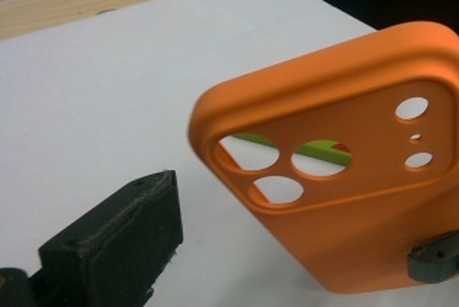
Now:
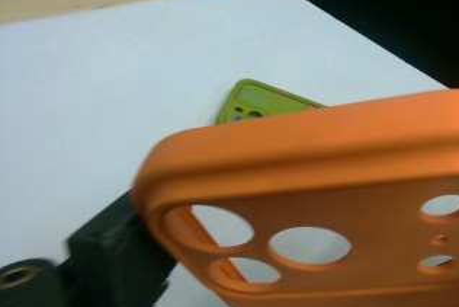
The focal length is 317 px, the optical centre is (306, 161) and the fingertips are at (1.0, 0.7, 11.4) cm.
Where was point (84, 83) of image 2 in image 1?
[96, 89]
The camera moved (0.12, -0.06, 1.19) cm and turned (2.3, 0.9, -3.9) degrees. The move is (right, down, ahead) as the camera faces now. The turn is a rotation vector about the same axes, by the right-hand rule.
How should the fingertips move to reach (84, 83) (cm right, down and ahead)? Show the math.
Match in image 1: (96, 89)
Lens distortion: small, but the point shifts too little to triangulate reliably
Estimated depth ≈ 24.4 cm
Right of the camera ≈ -17.3 cm
Down from the camera ≈ -6.1 cm
From the fingertips = (right, down, depth) − fingertips = (-17.3, -6.1, 24.4) − (1.0, 0.7, 11.4) = (-18.3, -6.8, 13.0) cm
Between the fingers? no
